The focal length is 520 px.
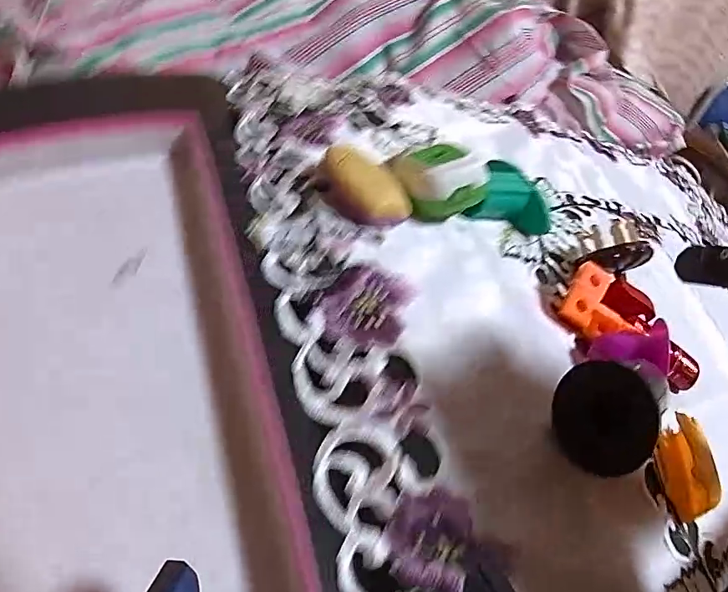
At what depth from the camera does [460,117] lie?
0.52 m

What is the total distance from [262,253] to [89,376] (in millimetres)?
119

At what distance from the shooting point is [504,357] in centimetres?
27.7

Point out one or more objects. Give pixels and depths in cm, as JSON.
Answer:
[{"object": "pink-rimmed white tray", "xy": [78, 391], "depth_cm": 18.8}]

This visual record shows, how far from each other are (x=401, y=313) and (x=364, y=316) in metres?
0.02

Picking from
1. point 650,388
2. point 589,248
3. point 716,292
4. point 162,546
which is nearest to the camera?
point 162,546

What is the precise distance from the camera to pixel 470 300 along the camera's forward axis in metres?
0.30

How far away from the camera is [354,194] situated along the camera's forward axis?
0.31 m

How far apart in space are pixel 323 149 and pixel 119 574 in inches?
12.28

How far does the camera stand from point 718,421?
0.32m

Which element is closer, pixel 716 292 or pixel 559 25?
pixel 716 292

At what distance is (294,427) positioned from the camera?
21.3 cm

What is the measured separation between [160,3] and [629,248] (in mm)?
600

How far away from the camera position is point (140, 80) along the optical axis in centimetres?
41.2

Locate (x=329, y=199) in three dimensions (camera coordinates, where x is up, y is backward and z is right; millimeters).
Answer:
(63, -328, -21)

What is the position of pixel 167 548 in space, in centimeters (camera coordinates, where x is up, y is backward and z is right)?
(-8.6, -15.5, -7.0)

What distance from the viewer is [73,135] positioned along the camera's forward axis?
0.902 ft

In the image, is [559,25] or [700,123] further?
[700,123]
